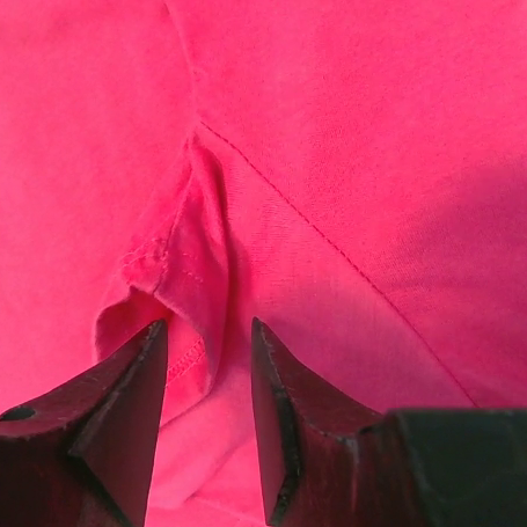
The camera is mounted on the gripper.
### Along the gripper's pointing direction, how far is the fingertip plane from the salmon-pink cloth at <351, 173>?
3.2 centimetres

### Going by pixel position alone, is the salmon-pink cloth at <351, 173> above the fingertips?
Yes

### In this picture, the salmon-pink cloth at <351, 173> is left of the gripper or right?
Right

